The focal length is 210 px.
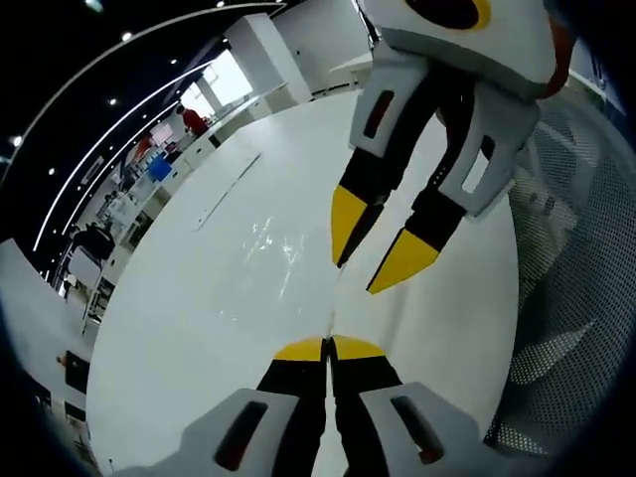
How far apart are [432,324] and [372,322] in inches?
2.21

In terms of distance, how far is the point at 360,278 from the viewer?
0.21 meters

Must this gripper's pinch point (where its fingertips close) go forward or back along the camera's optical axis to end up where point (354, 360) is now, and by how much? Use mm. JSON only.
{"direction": "back", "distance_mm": 46}

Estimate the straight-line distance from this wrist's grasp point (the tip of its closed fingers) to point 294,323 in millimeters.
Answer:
96

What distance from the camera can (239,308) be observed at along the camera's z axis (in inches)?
9.82

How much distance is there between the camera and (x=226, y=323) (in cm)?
24.2

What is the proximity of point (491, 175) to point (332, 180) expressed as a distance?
0.948ft

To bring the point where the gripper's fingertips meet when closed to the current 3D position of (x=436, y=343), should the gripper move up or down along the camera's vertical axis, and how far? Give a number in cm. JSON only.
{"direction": "down", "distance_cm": 3.7}

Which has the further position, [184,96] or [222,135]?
[184,96]

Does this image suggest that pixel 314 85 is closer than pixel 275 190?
No

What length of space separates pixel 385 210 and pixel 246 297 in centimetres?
21.0

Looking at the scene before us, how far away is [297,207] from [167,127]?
6.96 meters

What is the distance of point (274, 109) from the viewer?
3.35 meters

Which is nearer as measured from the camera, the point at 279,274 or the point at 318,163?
the point at 279,274

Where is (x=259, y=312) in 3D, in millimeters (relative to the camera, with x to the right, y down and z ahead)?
(-76, 88, 234)

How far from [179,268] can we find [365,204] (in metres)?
0.44

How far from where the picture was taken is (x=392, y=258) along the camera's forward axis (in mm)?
102

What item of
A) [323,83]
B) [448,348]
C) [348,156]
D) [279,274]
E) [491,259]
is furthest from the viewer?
[323,83]

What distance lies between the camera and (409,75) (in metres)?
0.07

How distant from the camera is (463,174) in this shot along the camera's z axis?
7.2 centimetres

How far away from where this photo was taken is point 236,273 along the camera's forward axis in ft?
0.96

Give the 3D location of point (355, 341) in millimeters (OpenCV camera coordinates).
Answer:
(16, 51, 95)

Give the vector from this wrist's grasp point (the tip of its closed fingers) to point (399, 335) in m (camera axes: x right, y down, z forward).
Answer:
(0.069, 0.033, 0.037)

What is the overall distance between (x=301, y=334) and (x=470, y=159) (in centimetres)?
20.2

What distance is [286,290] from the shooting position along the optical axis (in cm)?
23.9

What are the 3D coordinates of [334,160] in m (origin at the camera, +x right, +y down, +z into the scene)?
(0.021, -0.148, 0.377)

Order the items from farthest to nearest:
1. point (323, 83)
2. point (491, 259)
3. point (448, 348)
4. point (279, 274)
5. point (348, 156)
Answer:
point (323, 83) → point (348, 156) → point (279, 274) → point (491, 259) → point (448, 348)
